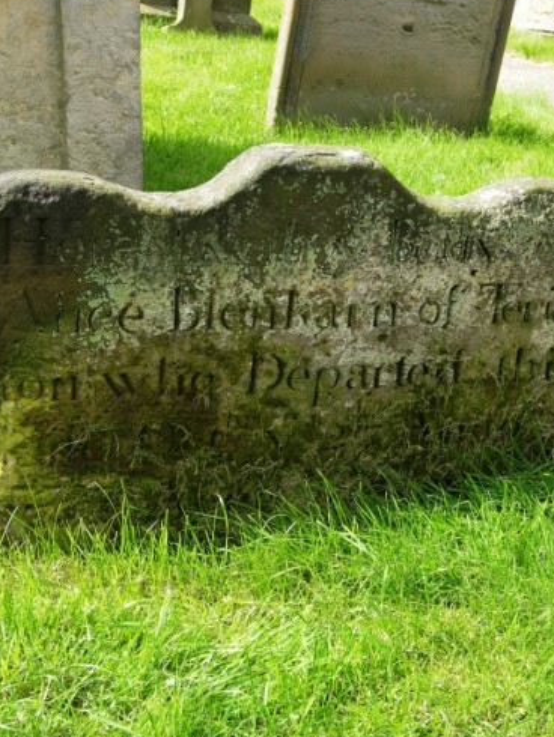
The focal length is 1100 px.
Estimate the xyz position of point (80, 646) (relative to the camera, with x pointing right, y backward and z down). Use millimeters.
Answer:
(-384, -2147, 542)

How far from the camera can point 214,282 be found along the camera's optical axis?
245 cm

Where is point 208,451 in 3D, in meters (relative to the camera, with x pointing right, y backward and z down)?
(-0.16, -2.59, 0.20)

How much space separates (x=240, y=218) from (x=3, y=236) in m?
0.51

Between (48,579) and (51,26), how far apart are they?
1.63 meters

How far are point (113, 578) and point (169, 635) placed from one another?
23 centimetres

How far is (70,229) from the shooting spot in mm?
2291

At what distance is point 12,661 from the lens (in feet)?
6.82

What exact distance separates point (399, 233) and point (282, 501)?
0.70 meters

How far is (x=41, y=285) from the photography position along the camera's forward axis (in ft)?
7.56

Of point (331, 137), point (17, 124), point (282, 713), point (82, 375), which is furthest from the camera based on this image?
point (331, 137)

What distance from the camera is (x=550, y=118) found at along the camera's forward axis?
7.00 metres

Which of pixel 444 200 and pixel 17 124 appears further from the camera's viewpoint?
pixel 17 124

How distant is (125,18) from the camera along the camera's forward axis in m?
3.21

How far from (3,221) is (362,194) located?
0.80m

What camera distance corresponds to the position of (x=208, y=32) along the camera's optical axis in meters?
9.31

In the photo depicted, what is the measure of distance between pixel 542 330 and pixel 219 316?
0.88m

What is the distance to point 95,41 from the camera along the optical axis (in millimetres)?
3179

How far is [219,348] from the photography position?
8.23ft

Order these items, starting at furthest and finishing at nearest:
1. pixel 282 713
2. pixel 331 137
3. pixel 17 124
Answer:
1. pixel 331 137
2. pixel 17 124
3. pixel 282 713

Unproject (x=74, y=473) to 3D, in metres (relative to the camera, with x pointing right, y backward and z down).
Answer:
(-0.46, -2.48, 0.24)

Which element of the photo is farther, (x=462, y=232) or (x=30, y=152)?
(x=30, y=152)
